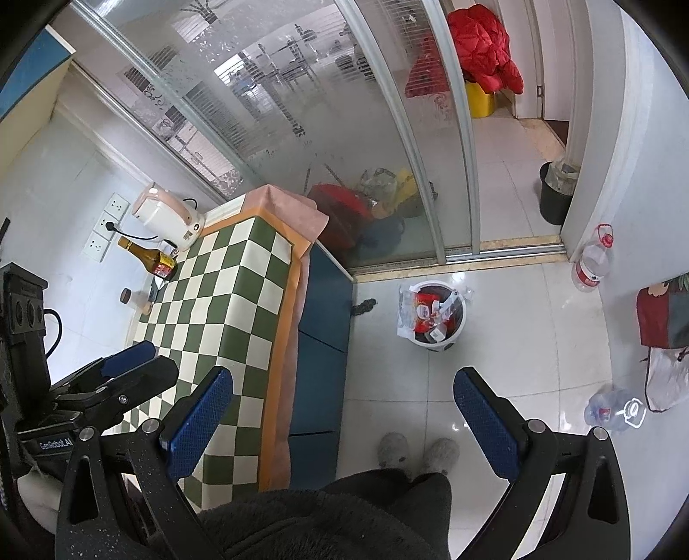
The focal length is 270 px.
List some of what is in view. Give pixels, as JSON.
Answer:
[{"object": "crushed clear plastic bottle", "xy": [611, 407]}]

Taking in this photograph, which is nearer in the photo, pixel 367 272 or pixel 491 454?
pixel 491 454

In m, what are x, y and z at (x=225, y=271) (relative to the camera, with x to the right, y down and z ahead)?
(-0.308, -0.056, 0.635)

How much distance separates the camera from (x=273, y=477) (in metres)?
0.56

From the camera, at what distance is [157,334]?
2.291ft

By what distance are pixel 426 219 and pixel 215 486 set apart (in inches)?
43.67

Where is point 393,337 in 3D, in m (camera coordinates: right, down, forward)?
(0.230, 0.206, 1.207)

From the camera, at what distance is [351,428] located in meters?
1.09

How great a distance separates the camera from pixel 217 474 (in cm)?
43.3

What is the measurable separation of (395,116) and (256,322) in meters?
0.64

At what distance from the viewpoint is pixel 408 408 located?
103.8cm

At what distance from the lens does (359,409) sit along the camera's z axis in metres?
1.12

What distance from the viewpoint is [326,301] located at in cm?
102.9

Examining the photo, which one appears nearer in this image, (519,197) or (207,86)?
(207,86)

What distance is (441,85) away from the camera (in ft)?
1.61

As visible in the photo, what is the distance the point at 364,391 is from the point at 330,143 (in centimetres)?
101.3

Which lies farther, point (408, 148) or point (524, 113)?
point (524, 113)

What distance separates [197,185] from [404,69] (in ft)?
2.76
